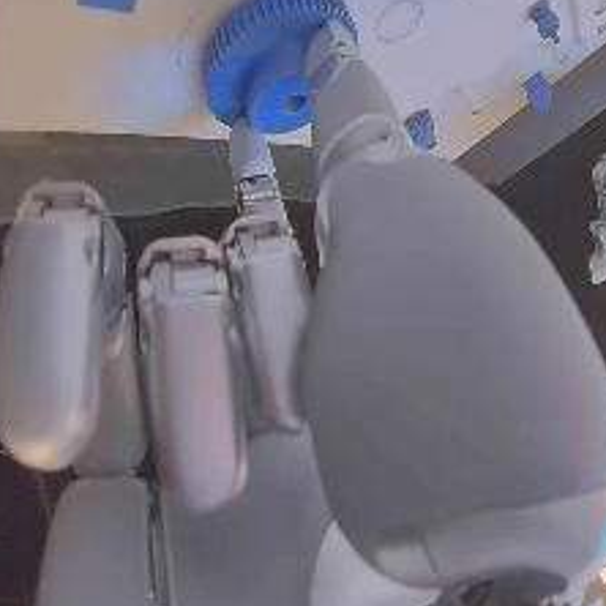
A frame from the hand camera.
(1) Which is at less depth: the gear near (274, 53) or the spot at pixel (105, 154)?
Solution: The gear near (274, 53).
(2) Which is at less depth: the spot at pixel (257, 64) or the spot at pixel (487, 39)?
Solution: The spot at pixel (257, 64).
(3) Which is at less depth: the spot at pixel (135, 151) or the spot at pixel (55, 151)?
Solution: The spot at pixel (55, 151).
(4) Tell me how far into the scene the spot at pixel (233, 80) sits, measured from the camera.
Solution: 11.7 cm.
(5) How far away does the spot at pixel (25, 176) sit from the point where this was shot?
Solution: 13.7 cm.
